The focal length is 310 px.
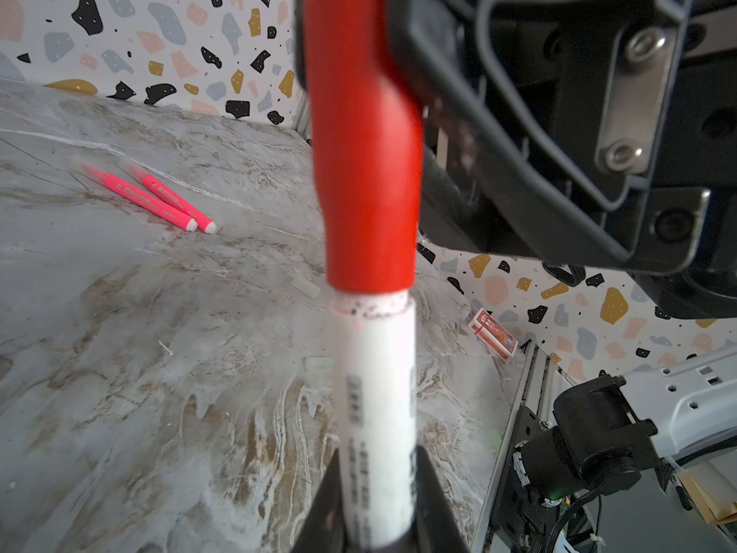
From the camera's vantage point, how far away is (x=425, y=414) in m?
0.364

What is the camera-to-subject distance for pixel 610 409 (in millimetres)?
295

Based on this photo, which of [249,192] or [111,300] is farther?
[249,192]

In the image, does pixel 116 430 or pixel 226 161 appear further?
pixel 226 161

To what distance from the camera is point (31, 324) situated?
0.242 meters

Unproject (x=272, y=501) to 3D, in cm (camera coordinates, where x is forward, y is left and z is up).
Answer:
(23.5, 7.2, -16.0)

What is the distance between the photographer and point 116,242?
1.062ft

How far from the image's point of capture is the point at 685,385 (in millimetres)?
267

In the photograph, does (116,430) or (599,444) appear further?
(599,444)

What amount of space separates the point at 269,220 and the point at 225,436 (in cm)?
29.9

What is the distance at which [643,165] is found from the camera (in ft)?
0.231

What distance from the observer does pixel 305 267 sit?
0.439 m

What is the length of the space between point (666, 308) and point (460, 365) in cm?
31.9

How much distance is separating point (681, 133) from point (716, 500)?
787 millimetres

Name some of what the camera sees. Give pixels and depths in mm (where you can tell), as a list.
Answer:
- small red card box [493,333]: 539 mm
- red pen cap [364,167]
- white-barrelled pen [375,407]

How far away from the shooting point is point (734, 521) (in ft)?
1.655

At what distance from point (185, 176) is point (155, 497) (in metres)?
0.375

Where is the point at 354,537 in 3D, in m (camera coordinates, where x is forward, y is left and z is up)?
(0.059, 0.003, -0.047)
